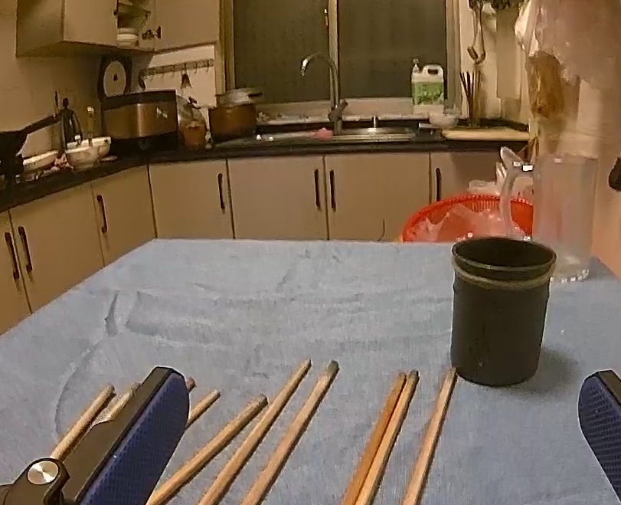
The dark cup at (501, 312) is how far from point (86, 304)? ~45.8 centimeters
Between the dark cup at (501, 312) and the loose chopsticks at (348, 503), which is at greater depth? the dark cup
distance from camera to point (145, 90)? ~222.8 centimeters
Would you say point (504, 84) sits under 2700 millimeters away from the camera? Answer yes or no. yes
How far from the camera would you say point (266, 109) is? ~223.9 centimeters
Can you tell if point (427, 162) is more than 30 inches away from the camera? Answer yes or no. yes
